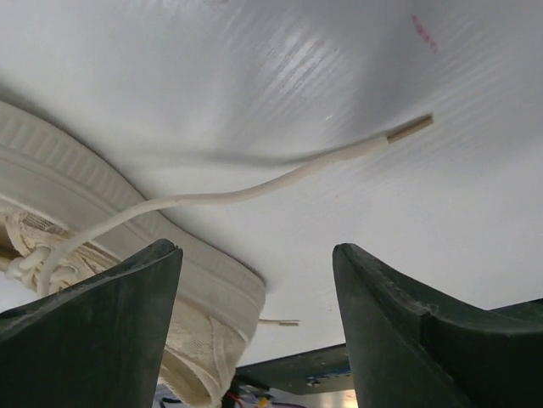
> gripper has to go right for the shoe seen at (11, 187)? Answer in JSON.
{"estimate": false}
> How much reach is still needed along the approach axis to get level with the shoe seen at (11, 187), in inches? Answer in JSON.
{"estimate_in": 0.8}
